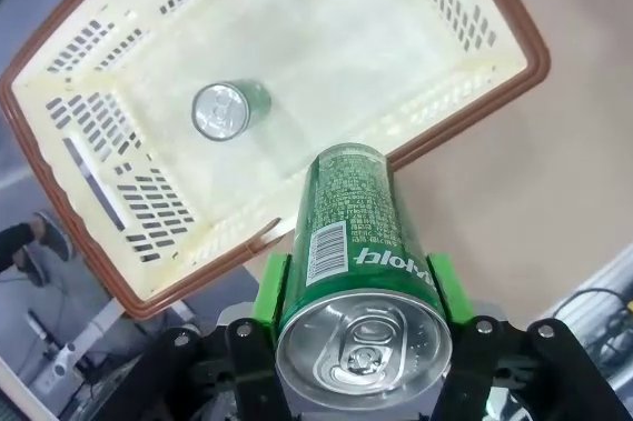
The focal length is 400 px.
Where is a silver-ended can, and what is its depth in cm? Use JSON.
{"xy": [227, 109], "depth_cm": 33.2}
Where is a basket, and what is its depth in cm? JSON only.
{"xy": [360, 1], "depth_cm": 42.9}
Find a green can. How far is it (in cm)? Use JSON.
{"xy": [366, 340], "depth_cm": 10.7}
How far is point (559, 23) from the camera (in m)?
0.42
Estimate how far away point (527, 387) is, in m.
0.09
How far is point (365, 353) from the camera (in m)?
0.11
